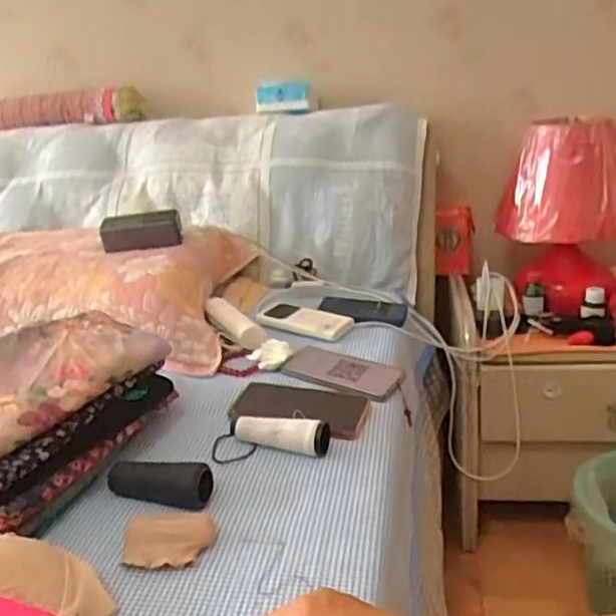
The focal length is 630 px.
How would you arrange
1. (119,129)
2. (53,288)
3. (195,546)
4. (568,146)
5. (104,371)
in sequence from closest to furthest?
1. (195,546)
2. (104,371)
3. (53,288)
4. (568,146)
5. (119,129)

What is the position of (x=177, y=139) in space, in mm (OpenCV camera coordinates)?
(-260, -334, 1246)

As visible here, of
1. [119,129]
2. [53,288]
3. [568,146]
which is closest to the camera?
[53,288]

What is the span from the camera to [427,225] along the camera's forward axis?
4.000 ft

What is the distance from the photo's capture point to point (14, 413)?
0.597 meters

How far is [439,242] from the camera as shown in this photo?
56.67 inches

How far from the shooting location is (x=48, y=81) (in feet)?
4.995

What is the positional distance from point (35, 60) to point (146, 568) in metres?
1.337

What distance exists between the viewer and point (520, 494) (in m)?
1.162

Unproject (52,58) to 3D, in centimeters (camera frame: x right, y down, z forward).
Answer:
(-60.2, -58.8, 147.9)

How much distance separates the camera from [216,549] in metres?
0.564

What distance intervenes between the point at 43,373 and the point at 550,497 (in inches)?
36.33

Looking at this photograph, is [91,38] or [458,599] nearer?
[458,599]

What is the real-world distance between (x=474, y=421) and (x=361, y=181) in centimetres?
49.3

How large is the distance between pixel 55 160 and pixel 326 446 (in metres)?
0.954

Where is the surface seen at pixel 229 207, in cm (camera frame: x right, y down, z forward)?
(-15.0, -19.2, 119.5)

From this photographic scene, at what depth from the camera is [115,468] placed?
0.653 meters

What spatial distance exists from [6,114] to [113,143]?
0.985 feet

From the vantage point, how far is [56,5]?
4.713 ft

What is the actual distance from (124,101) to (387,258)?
0.664 metres

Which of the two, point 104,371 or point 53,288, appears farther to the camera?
point 53,288

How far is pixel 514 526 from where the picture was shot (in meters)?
1.267

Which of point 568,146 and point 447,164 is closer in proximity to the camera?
point 568,146
